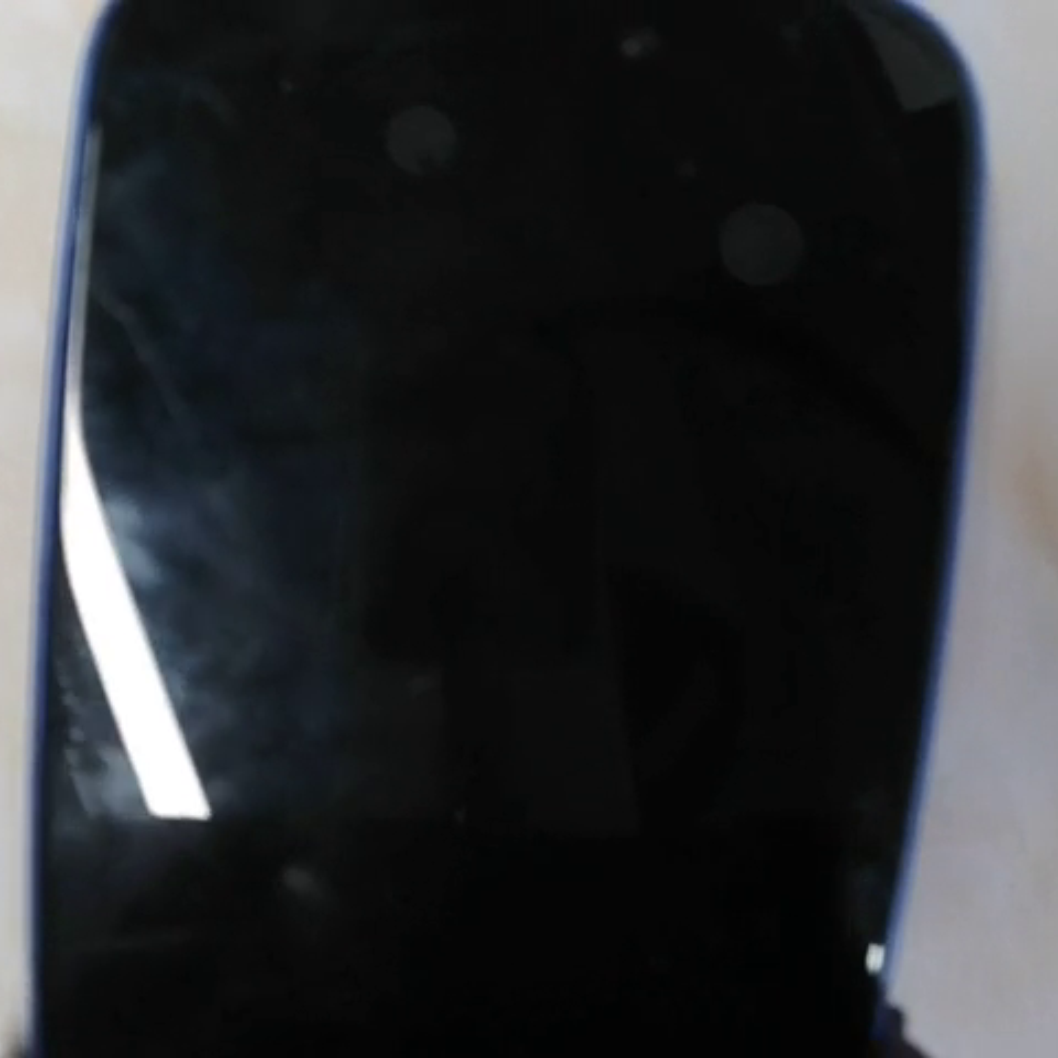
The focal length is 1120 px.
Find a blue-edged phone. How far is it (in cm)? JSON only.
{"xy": [508, 375], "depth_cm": 8.2}
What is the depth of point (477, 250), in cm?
8.1
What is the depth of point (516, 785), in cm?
8.4
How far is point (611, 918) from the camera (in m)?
0.09
